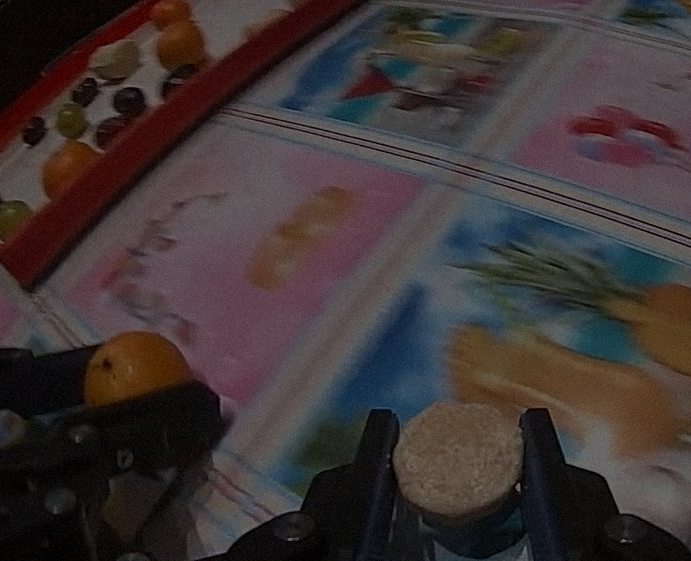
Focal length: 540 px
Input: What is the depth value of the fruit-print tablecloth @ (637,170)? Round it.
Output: About 18 cm.
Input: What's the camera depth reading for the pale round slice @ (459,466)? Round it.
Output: I'd say 10 cm.
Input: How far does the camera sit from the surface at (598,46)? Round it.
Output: Close to 24 cm.
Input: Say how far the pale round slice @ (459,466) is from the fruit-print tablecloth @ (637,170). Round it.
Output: Best guess: 15 cm.
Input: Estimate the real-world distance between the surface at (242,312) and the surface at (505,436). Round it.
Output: roughly 12 cm
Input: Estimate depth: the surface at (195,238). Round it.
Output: Estimated at 23 cm.
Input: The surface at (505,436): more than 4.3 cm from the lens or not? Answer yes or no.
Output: Yes.
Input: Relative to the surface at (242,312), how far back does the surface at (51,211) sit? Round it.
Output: 4 cm.
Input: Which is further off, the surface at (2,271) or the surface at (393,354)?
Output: The surface at (2,271) is the farther one.
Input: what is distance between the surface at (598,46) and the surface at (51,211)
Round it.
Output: About 29 cm apart.
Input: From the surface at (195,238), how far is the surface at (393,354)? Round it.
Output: About 11 cm.
